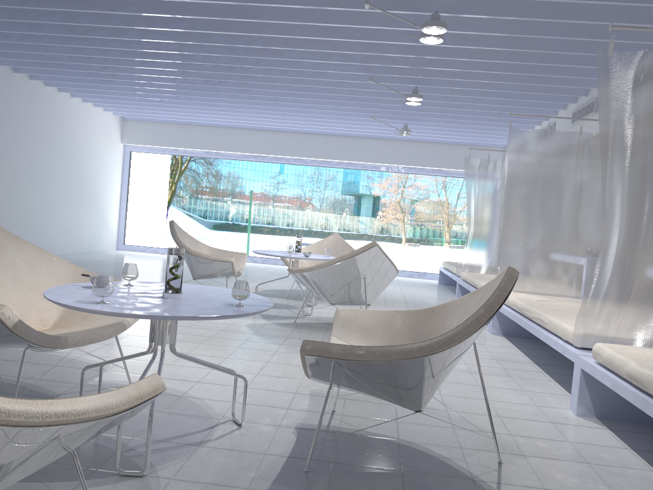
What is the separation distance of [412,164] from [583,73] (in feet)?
15.7

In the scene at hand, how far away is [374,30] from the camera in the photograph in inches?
191

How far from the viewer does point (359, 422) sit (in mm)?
2498

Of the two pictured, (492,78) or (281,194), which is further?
(281,194)

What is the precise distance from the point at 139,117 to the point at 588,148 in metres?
7.77

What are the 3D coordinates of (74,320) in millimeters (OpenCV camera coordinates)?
(-1205, 361, 2702)

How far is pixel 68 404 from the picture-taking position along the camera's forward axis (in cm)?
106

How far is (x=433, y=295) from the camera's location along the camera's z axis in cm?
781

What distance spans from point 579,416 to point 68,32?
214 inches

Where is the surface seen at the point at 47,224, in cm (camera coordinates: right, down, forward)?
(-416, -30, 844)

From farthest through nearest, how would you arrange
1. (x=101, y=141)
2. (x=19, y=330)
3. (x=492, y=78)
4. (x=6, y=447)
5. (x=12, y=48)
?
(x=101, y=141)
(x=12, y=48)
(x=492, y=78)
(x=19, y=330)
(x=6, y=447)

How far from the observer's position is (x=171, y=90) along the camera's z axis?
790 cm

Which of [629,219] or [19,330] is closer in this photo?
[19,330]

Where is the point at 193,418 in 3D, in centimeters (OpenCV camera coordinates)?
(-55, 73, 236)

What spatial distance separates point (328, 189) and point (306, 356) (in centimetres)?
1026

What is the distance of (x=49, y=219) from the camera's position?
27.8 ft

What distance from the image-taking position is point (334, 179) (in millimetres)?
11989

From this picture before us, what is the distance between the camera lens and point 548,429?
2.62m

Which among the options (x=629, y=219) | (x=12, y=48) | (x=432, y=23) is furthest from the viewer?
(x=12, y=48)

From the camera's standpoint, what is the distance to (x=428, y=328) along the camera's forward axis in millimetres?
2492

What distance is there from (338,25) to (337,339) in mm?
2994

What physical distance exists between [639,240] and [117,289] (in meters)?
2.51
